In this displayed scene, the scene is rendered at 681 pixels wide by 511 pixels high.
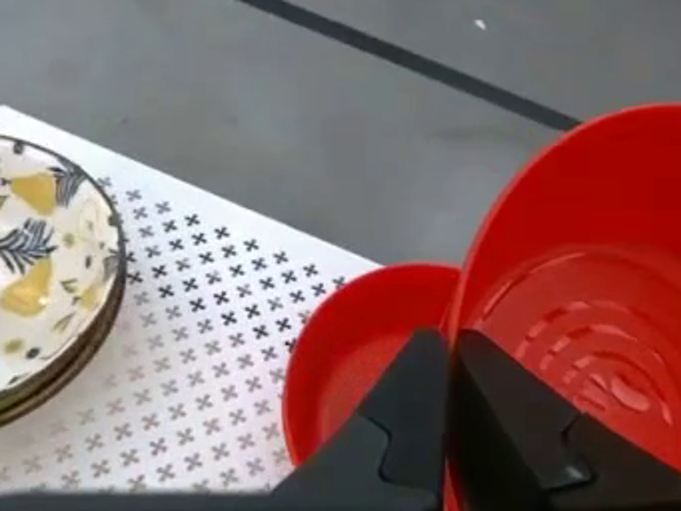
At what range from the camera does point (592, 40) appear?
216.5 cm

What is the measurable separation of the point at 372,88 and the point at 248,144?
420 mm

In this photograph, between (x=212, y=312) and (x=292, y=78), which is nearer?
(x=212, y=312)

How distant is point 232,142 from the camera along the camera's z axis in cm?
173.8

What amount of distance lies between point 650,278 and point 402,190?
157.8cm

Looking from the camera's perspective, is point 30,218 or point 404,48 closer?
point 30,218

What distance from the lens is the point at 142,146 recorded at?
66.99 inches

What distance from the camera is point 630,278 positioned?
156mm

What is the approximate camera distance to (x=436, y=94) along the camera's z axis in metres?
1.930

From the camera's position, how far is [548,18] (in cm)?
219.6

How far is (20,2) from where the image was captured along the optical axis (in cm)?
191.8

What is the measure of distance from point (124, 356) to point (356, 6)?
6.491 ft

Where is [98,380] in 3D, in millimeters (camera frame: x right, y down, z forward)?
(-105, 55, 295)

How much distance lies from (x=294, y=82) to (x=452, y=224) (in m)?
0.620

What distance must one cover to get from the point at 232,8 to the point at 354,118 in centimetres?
54.4

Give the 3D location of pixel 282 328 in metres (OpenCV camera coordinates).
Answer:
(-0.027, 0.035, 0.318)

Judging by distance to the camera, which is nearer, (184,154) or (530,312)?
(530,312)

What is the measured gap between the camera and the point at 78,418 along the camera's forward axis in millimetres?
286

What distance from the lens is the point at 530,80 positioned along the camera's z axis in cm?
201.9

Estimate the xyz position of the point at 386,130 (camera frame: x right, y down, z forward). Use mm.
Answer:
(131, -350, 1826)

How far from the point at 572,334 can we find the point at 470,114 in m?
1.835

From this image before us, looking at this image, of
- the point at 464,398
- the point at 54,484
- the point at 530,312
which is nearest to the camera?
the point at 464,398

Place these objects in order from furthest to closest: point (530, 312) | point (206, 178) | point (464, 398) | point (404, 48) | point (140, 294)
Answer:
point (404, 48) > point (206, 178) > point (140, 294) > point (530, 312) > point (464, 398)
